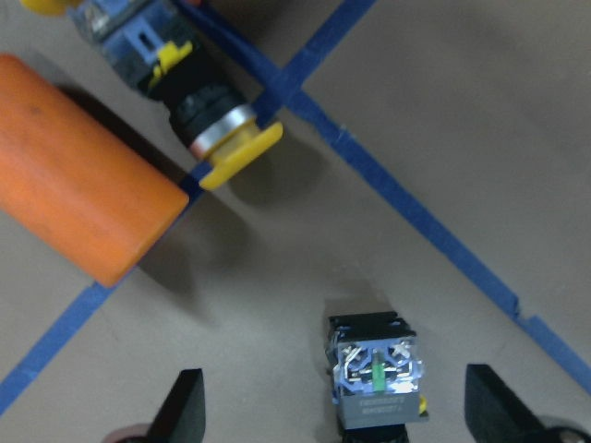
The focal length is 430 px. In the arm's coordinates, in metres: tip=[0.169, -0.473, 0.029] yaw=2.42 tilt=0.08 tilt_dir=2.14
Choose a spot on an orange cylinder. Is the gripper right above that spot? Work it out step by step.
Orange cylinder: pixel (75, 185)
Where the gripper would land: (320, 341)
Error right in the image ≈ -0.084 m
Error up in the image ≈ 0.074 m
Image right, in the arm's axes = (cos(yaw), sin(yaw)) = (cos(2.42), sin(2.42)) = (-0.751, 0.661)
Image up, in the arm's axes = (-sin(yaw), cos(yaw)) = (-0.661, -0.751)
Move = error right × image right + error up × image up = -0.084 × (-0.751, 0.661) + 0.074 × (-0.661, -0.751) = (0.014, -0.111) m
Target = tip + move = (0.169, -0.473) + (0.014, -0.111) = (0.183, -0.584) m
Distance to move = √(0.014² + (-0.111)²) = 0.112 m
Lined up (within 0.02 m)? 0.112 ≥ 0.02, so no
